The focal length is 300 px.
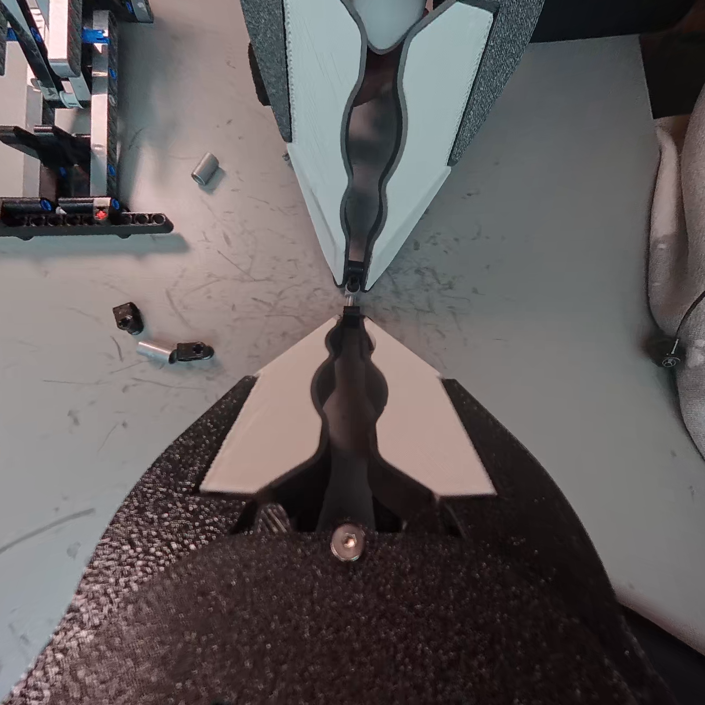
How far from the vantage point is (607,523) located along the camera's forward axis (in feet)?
0.458

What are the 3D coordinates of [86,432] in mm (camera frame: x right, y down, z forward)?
(-123, 37, 136)

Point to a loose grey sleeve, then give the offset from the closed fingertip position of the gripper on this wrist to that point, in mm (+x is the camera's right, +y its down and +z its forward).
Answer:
[204, 173], offset (-81, -84, 10)

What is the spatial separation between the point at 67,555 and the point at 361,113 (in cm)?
27.3

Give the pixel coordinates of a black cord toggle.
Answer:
[665, 353]

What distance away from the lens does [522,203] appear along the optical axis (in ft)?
0.578

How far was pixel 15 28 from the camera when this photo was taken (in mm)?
141

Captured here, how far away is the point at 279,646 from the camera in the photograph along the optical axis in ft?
0.134

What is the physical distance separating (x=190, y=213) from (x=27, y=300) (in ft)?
0.296

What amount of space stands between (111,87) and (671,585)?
1.224 feet

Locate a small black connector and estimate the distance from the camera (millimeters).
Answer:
(127, 318), 142 millimeters

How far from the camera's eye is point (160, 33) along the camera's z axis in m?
0.188

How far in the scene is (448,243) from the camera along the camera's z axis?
0.552ft

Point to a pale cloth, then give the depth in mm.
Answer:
(683, 267), 157 mm

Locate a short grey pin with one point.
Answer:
(349, 297)

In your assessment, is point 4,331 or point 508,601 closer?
point 508,601

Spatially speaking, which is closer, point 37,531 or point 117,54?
point 37,531

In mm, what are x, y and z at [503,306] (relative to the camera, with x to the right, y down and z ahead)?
(83, -25, 162)

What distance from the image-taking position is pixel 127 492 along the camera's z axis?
5.19 inches

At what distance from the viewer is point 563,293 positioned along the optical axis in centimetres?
16.5

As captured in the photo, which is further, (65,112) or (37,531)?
(65,112)

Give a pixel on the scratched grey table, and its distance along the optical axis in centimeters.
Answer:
(534, 267), 16.8 centimeters
